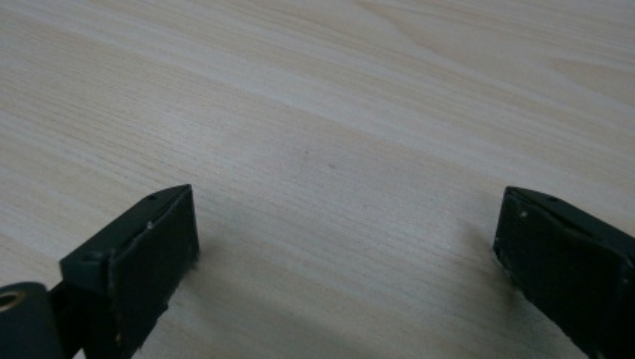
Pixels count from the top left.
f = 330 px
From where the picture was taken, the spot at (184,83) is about 134 millimeters away.
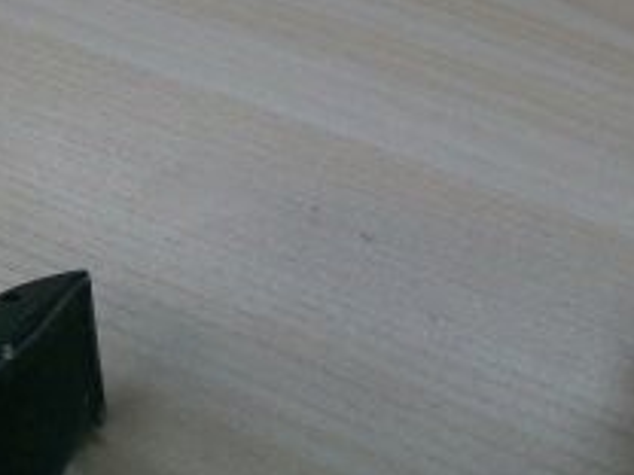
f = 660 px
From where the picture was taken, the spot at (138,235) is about 119 millimeters away.
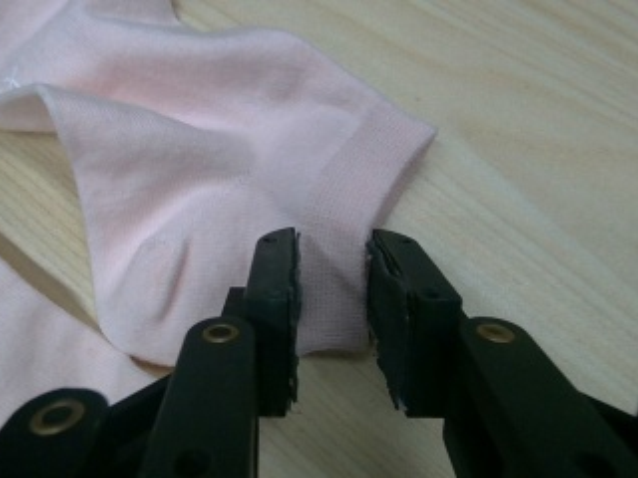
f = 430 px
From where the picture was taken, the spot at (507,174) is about 127 millimeters away.
